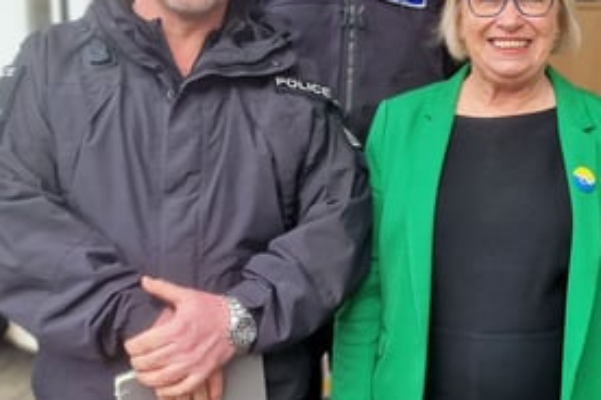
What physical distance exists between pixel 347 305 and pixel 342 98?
1.82 feet

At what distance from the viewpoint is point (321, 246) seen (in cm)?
163

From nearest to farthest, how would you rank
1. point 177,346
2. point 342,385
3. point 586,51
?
point 177,346 → point 342,385 → point 586,51

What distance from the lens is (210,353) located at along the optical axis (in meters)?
1.57

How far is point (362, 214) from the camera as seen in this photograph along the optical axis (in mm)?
1709

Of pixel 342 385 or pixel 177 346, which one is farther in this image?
pixel 342 385

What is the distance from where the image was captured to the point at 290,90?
5.62 ft

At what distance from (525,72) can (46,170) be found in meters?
0.84

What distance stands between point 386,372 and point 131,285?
0.50m

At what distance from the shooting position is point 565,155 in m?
1.69

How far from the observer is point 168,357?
1.55m

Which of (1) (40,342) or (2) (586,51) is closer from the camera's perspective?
(1) (40,342)

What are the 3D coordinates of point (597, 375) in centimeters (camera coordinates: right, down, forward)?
(53, 31, 170)

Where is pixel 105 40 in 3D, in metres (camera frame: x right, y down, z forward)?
(-0.33, -0.28, 1.69)

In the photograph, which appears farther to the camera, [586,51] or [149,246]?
[586,51]

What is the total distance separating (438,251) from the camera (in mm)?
1711

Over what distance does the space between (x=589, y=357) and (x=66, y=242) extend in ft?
2.99

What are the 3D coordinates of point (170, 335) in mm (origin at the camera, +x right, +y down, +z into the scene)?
(-201, 213, 1545)

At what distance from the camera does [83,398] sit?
1.70 metres

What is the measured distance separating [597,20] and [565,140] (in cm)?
415

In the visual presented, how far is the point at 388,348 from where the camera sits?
1.76 metres

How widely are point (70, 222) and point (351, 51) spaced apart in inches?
33.4

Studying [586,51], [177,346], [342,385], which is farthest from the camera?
[586,51]
